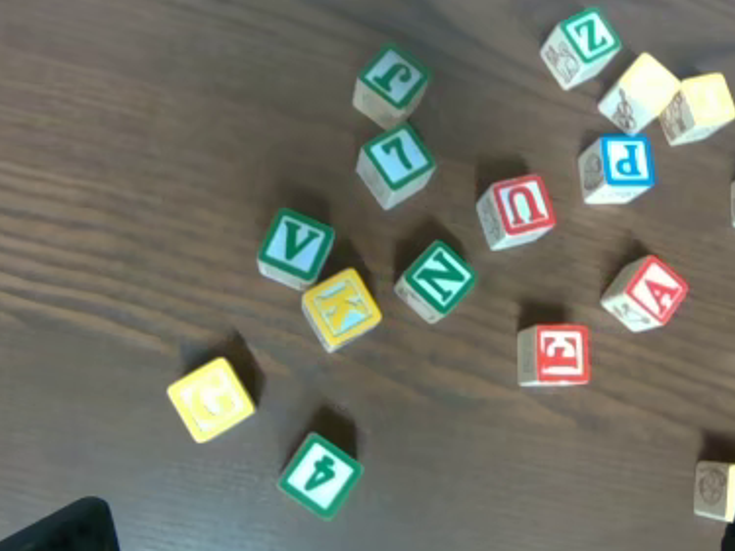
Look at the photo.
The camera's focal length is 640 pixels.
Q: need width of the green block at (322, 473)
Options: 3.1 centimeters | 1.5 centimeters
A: 3.1 centimeters
